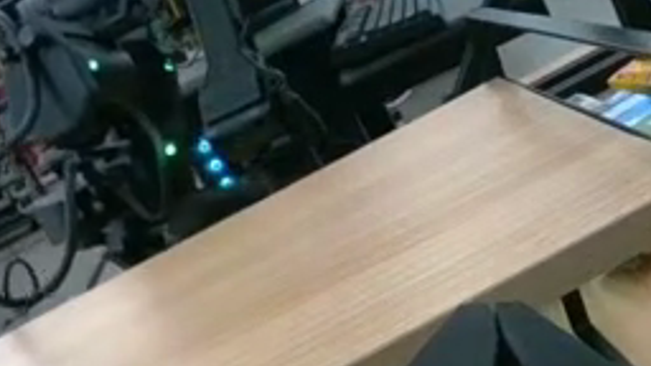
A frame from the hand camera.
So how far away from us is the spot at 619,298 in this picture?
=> Maybe 0.426 m.
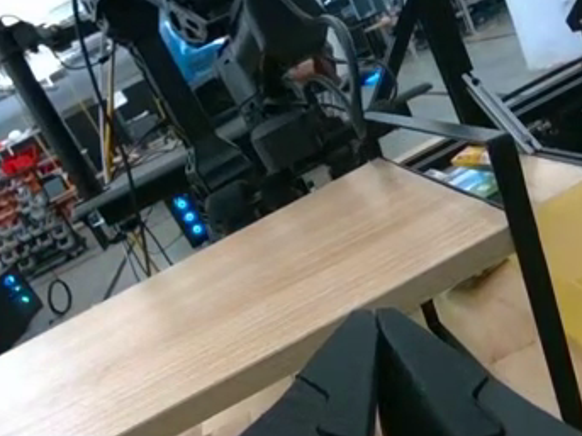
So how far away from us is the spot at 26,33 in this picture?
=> Maybe 1.106 m.
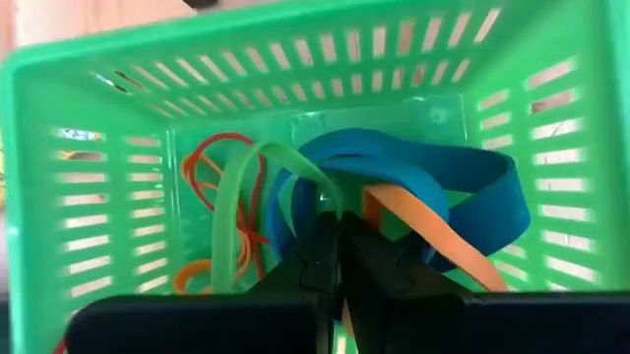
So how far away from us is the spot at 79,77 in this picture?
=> Maybe 0.094 m.
